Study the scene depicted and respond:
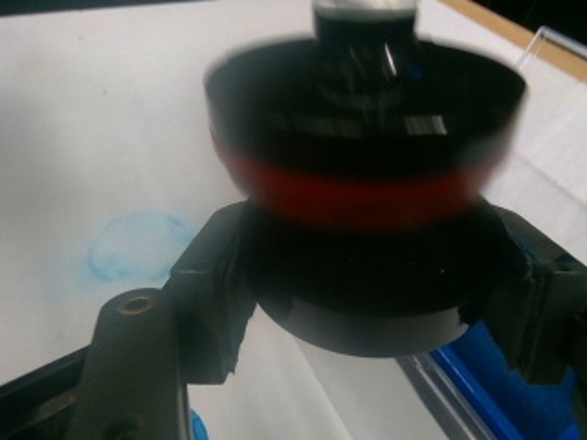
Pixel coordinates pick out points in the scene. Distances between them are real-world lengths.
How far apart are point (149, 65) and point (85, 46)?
5.8 cm

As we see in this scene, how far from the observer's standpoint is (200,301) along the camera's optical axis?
7.2 cm

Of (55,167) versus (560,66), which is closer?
(55,167)

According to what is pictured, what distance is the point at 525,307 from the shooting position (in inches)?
2.85

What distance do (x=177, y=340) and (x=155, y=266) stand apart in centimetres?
13.6

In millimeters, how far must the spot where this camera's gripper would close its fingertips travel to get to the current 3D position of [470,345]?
75

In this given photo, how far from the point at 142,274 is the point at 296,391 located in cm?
8.8

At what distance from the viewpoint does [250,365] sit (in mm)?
159

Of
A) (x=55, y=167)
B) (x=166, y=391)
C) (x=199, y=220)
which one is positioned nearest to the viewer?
(x=166, y=391)

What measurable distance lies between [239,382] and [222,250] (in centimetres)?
9.4

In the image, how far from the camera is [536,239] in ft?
0.261

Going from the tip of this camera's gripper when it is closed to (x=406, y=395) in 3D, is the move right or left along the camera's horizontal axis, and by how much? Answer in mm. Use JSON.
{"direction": "right", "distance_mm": 25}

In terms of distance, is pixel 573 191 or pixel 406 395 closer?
pixel 406 395

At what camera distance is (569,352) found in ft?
0.225

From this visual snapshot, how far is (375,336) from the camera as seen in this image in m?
0.076

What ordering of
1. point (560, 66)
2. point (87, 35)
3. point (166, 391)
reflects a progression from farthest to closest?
1. point (560, 66)
2. point (87, 35)
3. point (166, 391)

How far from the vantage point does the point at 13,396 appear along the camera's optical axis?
64 millimetres

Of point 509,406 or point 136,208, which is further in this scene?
point 136,208

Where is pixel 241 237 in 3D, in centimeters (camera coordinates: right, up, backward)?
(-1.1, -0.4, -8.6)

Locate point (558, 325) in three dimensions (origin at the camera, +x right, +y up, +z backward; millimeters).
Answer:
(49, -20, -70)

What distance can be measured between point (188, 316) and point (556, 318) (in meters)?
0.067

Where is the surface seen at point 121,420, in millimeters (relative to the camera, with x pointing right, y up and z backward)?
(-20, -24, -49)

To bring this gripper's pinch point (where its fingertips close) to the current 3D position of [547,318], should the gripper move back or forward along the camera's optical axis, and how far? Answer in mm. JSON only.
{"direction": "back", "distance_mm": 42}

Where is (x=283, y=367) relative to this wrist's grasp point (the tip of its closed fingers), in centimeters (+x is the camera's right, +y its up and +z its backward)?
(-2.3, -5.0, -4.7)

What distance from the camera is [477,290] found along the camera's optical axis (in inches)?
3.13

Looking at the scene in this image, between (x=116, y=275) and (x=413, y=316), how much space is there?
0.153 metres

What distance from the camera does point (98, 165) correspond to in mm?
237
